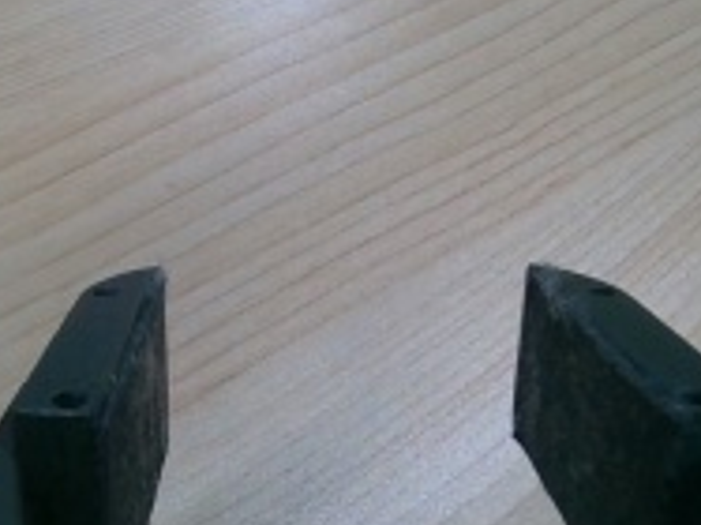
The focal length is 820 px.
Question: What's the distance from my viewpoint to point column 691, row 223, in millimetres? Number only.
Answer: 184

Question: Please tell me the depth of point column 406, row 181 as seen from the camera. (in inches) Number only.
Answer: 7.3

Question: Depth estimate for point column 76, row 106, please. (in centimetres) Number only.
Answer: 19.0

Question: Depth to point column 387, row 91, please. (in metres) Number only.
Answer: 0.201

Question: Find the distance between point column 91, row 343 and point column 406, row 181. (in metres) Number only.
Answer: 0.112

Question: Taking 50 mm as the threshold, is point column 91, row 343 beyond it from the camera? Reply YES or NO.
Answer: YES

